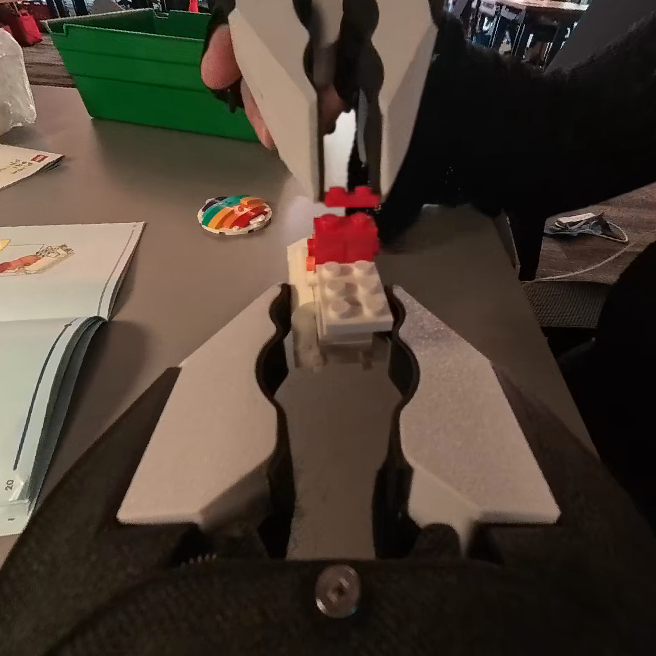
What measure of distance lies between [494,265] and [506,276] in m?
0.016

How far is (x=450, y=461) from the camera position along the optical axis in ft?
0.231

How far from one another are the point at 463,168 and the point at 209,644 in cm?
33.4

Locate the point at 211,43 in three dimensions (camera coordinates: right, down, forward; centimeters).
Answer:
(-4.6, -11.4, 15.8)

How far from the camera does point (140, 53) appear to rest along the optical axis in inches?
17.65

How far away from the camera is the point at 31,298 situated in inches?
10.02

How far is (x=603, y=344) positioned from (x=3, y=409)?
0.342 meters

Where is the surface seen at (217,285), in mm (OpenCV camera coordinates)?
(-78, -30, 277)

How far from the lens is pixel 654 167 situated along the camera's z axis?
28.2cm

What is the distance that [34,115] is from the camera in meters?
0.487

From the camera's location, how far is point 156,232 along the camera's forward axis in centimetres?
32.8

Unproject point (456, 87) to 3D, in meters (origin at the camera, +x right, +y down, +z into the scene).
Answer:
(0.089, -0.166, 0.264)

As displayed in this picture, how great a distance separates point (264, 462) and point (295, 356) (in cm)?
5.3

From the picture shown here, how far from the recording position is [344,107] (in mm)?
192

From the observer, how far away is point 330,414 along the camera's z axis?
202 mm

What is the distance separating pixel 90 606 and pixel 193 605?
0.016m

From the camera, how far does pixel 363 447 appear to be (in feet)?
0.618
